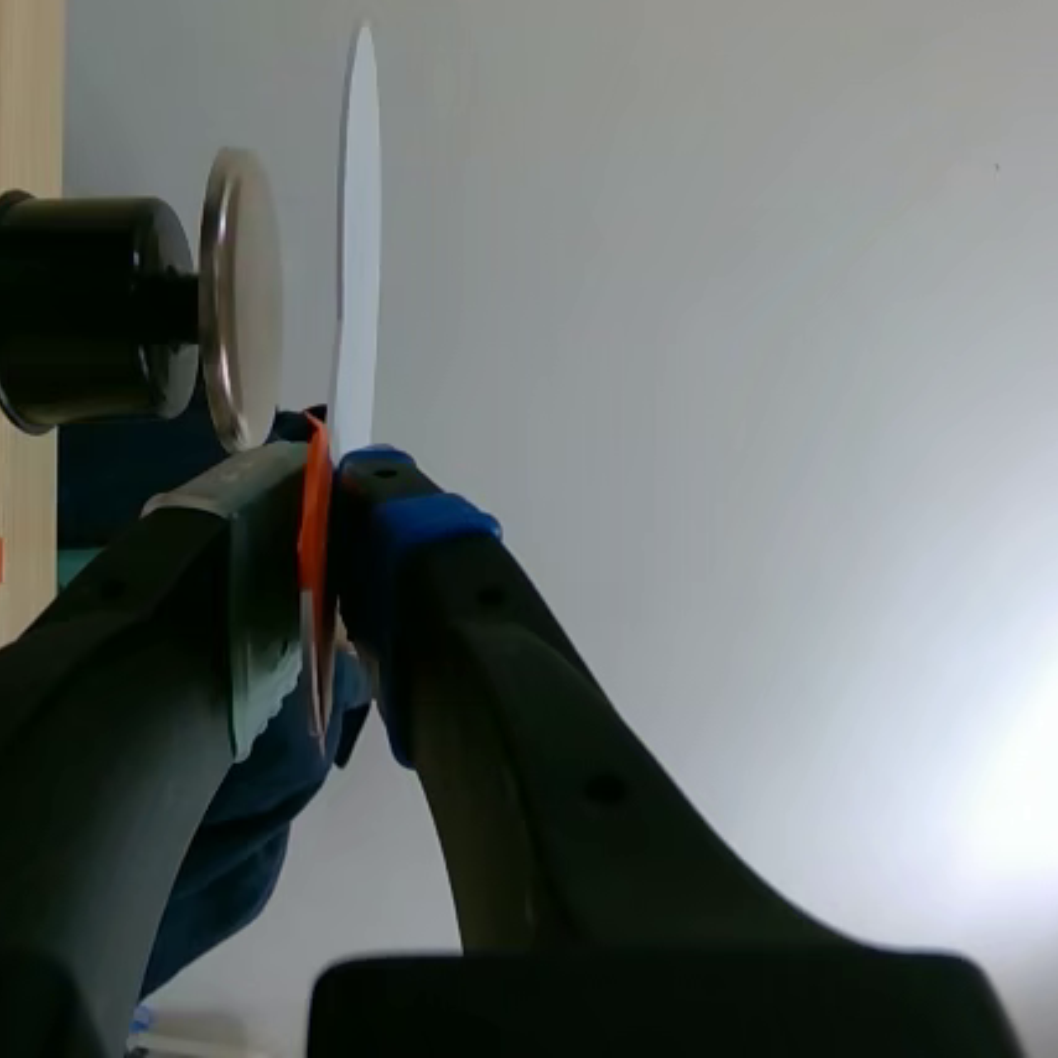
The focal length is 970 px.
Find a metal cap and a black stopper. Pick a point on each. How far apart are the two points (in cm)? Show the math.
Metal cap: pixel (239, 288), depth ≈ 14.8 cm
Black stopper: pixel (85, 283), depth ≈ 14.0 cm
Offset across the image ≈ 2.1 cm
Depth offset = 14.8 - 14.0 = 0.8 cm
Total distance = √(offset across the image² + depth offset²) = √(2.1² + 0.8²) = 2.2 cm
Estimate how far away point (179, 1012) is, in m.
1.85
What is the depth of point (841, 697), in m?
1.33
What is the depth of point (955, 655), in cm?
128.4
